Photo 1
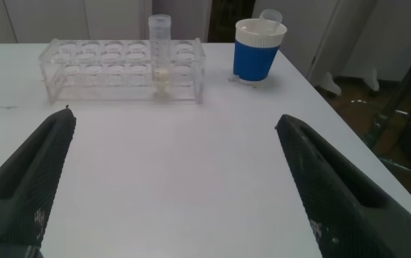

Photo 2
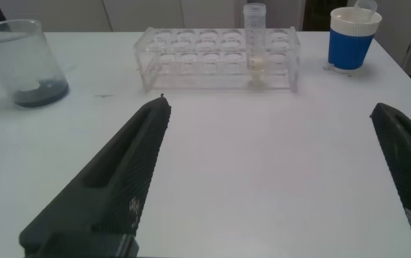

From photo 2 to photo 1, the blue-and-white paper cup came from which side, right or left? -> Right
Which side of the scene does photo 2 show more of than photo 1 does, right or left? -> Left
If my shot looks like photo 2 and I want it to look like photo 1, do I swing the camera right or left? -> Right
